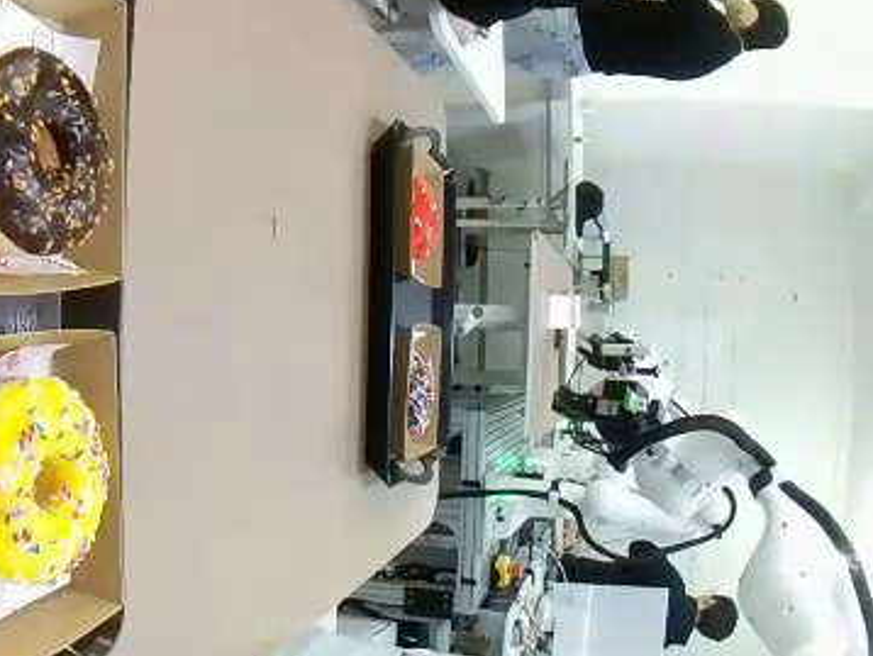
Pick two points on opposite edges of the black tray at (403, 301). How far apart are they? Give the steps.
Real span ~ 38.8 cm
Edge pixels: (407, 482), (415, 130)
Span in pixels = sqrt((415 - 407)**2 + (482 - 130)**2) = 352 px
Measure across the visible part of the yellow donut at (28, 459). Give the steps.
Real span ~ 8.8 cm
Edge pixels: (26, 379), (26, 581)
Span in pixels = 581 - 379 = 202 px
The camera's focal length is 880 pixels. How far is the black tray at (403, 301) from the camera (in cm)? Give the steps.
Distance from the camera = focal length * real span / span in pixels = 880 * 38.8 / 352 = 97.0 cm
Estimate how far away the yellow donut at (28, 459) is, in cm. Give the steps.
Distance from the camera = focal length * real span / span in pixels = 880 * 8.8 / 202 = 38.3 cm
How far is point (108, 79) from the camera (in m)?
0.402
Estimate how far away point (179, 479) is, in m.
0.562
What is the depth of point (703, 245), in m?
4.533
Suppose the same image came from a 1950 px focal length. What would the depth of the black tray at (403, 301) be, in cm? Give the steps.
Distance from the camera = focal length * real span / span in pixels = 1950 * 38.8 / 352 = 214.9 cm
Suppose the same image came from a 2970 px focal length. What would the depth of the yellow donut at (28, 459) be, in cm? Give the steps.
Distance from the camera = focal length * real span / span in pixels = 2970 * 8.8 / 202 = 129.4 cm
